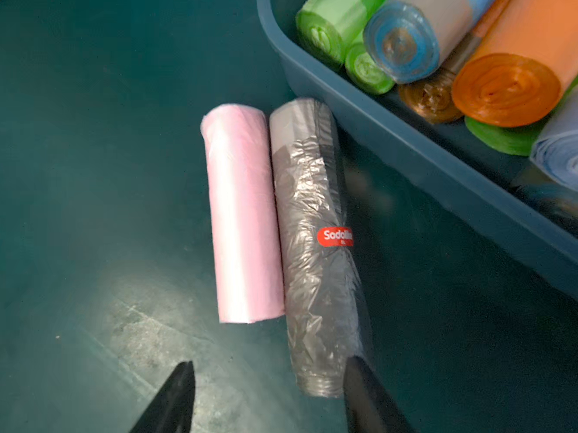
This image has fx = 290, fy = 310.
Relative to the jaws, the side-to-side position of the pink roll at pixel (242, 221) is 13 millimeters left.
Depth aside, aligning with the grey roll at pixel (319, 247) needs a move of 30 millimeters right and 2 millimeters up.
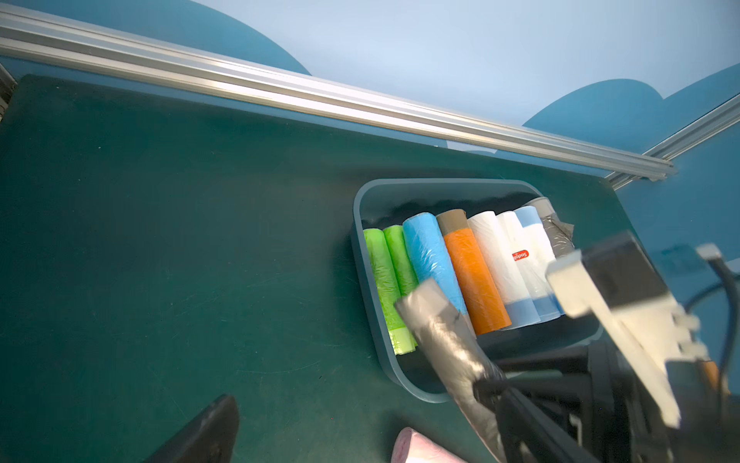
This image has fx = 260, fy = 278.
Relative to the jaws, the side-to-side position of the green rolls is 26 millimeters right.
